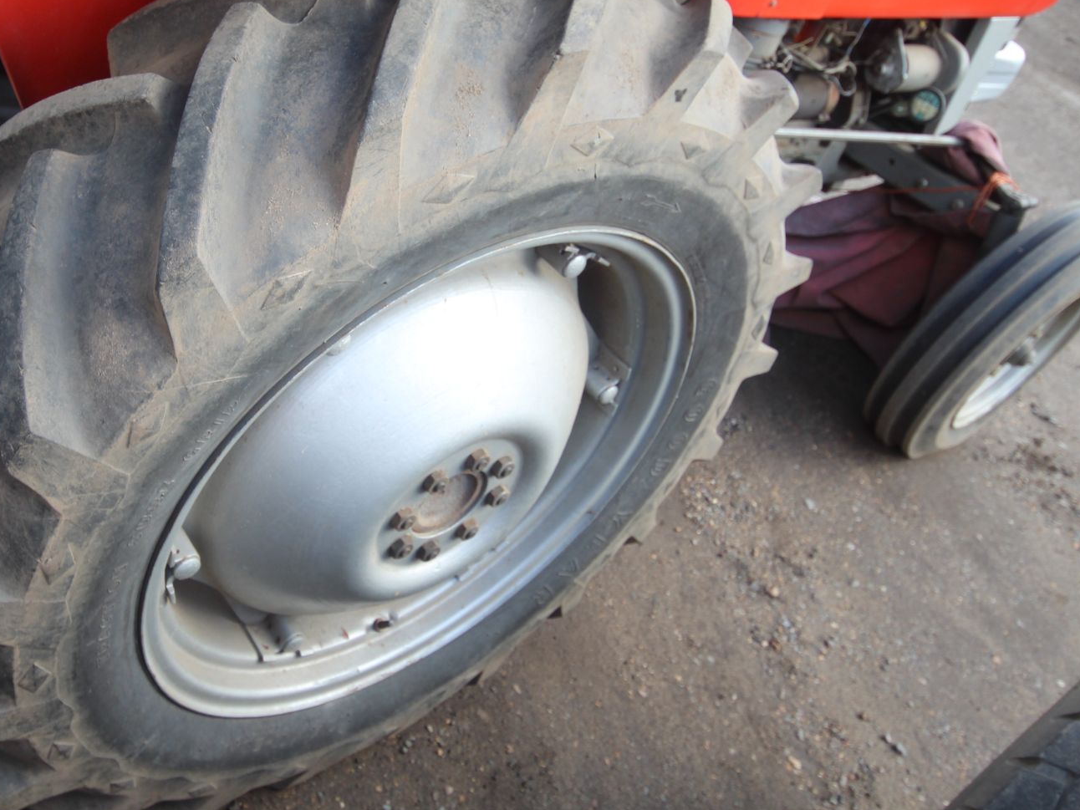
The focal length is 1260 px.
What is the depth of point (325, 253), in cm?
113.9
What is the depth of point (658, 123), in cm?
130.4
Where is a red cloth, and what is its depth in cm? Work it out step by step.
Position in the image: (886, 253)
Opposite edges: (790, 328), (998, 157)
Apparent size = √((998 - 790)² + (328 - 157)²) = 269 px
Physical size ≈ 55.0 cm
Depth = focal length × physical size / apparent size = 1260 × 55.0 / 269 = 257.6 cm
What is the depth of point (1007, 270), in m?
2.339
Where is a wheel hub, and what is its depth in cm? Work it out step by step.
Position in the image: (417, 473)
Opposite edges: (162, 685), (673, 262)
Apparent size = √((673 - 162)² + (685 - 262)²) = 663 px
Physical size ≈ 80.8 cm
Depth = focal length × physical size / apparent size = 1260 × 80.8 / 663 = 153.6 cm
